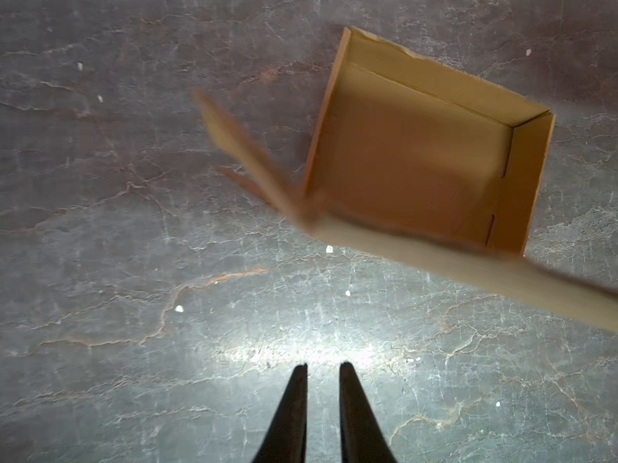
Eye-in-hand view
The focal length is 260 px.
Would you say point x=353, y=392 or point x=56, y=448 is farther from the camera?
=> point x=56, y=448
What's the depth of point x=497, y=100 in this frame?
=> 23.4 centimetres
Q: distance between the box seen at x=417, y=161 and point x=373, y=340?
=> 17.1 centimetres
